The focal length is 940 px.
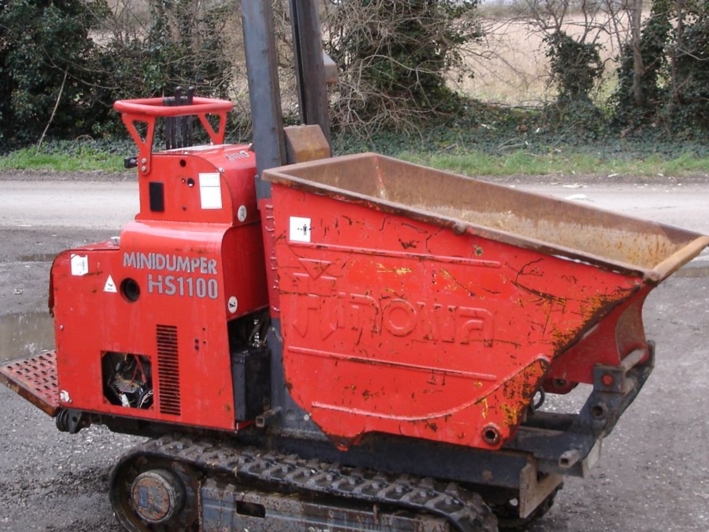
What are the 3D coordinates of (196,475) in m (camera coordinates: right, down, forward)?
(-0.73, 0.98, 4.46)

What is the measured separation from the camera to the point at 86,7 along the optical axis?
20355 mm

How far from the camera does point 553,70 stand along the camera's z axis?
18.0 meters

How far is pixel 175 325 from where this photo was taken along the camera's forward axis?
4.34 metres

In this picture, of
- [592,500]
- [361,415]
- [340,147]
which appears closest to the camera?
[361,415]

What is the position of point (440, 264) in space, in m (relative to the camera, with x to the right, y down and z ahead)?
(0.34, -0.01, 3.68)

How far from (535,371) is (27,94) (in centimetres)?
1809

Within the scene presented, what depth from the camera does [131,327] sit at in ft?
14.7

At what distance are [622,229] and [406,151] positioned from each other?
41.0 ft

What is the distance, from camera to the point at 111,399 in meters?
4.71

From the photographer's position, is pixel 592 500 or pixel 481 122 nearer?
pixel 592 500

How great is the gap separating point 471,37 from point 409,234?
47.4 feet

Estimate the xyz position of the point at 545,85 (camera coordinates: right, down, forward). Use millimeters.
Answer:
(3734, -3526, 18165)

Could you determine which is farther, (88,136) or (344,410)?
(88,136)

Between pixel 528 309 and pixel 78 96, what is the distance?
60.8 ft

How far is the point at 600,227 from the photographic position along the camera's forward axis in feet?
15.1

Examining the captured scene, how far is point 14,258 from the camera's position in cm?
1047

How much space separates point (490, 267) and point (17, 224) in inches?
386

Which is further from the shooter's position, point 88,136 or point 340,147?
point 88,136

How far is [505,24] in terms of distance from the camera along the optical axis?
17655 mm

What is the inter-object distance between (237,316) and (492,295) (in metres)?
1.25

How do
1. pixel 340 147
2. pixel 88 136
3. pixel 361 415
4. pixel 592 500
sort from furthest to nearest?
1. pixel 88 136
2. pixel 340 147
3. pixel 592 500
4. pixel 361 415

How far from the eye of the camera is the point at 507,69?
1807 centimetres
